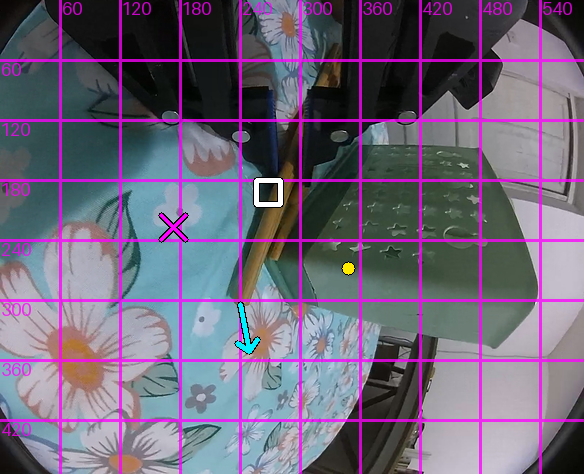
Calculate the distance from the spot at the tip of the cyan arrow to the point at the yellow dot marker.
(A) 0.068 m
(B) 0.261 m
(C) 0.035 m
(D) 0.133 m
A
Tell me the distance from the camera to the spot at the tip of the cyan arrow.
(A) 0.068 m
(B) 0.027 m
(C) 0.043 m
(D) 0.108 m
D
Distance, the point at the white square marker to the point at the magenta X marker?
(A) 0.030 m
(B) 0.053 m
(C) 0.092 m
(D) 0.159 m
B
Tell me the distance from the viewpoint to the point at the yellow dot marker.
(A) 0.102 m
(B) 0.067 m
A
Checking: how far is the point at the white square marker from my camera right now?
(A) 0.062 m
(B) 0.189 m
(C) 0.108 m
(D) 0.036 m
C
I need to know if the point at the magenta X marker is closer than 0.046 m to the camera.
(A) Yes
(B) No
B
